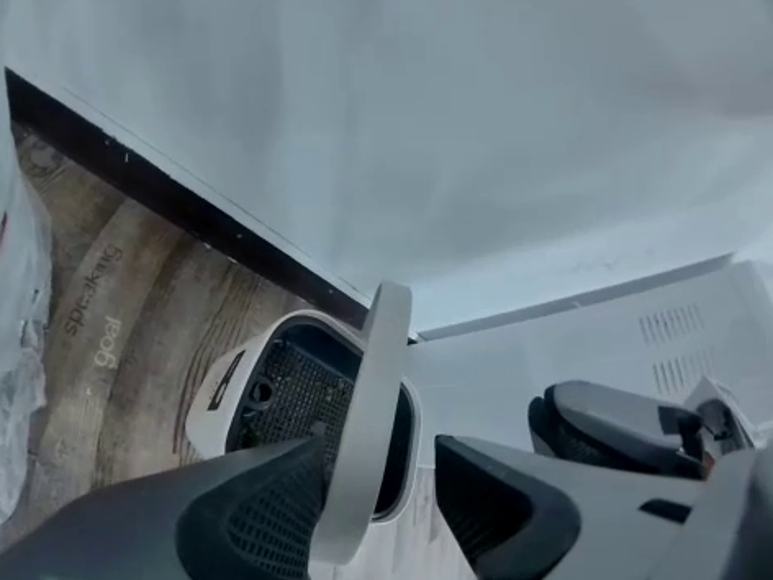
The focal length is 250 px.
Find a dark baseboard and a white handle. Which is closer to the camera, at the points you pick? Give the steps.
Dark baseboard: at (254, 259), depth ≈ 32.9 cm
White handle: at (361, 462), depth ≈ 8.5 cm
Comparison: 8.5 < 32.9
Closer to the camera: white handle
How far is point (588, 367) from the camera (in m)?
0.339
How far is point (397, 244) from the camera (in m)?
0.315
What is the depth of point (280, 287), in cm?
38.4
